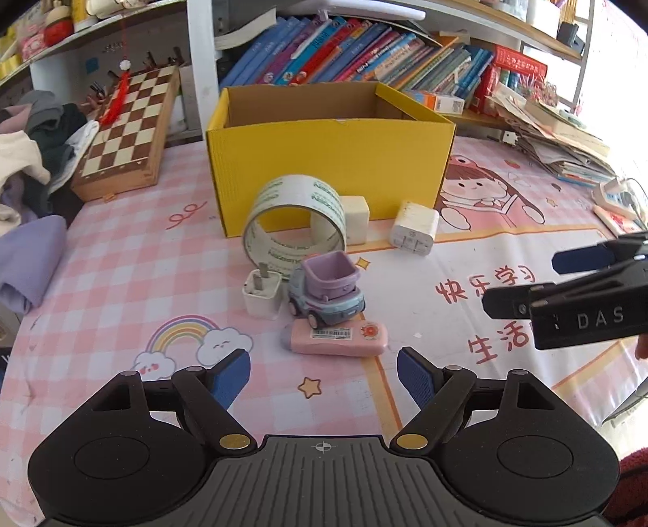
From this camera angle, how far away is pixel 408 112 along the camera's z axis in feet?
1.098

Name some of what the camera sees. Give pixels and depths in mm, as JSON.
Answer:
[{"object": "cream block", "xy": [355, 219], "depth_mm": 280}, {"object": "open yellow cardboard box", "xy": [330, 161], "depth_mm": 265}, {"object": "pink checked desk mat", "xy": [121, 283], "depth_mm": 257}, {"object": "chessboard case", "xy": [129, 129], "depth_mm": 363}, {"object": "white charger", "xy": [413, 227], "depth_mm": 283}, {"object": "pink eraser case", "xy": [338, 338], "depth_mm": 208}]

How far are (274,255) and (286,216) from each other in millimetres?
51

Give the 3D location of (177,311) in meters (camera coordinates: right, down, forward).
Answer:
(-0.127, 0.027, 0.239)

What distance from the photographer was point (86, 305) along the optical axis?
0.235 m

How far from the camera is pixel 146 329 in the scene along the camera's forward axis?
0.735 ft

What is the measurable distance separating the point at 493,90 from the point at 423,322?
28.28 inches

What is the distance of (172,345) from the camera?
0.216 metres

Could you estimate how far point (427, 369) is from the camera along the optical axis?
0.110m

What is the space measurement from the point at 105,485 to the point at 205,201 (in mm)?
363

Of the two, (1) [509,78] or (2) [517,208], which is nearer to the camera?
(2) [517,208]

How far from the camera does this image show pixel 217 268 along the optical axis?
0.902ft

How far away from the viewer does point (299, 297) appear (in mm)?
220

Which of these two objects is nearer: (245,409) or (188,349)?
(245,409)

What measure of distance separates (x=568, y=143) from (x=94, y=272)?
812mm

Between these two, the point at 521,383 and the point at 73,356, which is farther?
the point at 73,356

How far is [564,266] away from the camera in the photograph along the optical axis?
172mm

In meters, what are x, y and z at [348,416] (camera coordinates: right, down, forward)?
(0.016, 0.091, 0.188)
